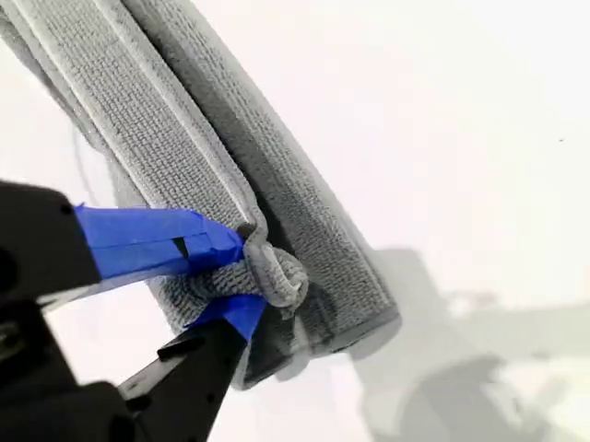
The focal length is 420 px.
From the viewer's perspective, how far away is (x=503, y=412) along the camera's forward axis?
143 mm

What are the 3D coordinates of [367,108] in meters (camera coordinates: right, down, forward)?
(0.025, -0.041, 0.151)

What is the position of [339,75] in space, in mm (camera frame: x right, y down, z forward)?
(15, -53, 153)

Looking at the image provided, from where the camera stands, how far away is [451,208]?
0.14 meters

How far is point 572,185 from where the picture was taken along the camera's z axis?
0.418 ft

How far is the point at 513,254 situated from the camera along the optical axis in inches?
5.36

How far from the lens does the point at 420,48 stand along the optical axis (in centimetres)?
14.3

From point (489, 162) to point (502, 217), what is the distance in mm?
19

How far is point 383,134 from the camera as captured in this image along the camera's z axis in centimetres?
15.0

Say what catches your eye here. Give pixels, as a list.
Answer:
- towel [184,157]

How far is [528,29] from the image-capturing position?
12.8 cm

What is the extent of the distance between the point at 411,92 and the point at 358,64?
0.85 inches

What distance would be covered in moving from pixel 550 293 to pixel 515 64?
0.239 ft

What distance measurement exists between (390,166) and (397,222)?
2.1cm

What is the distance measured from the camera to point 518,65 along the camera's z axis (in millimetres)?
132
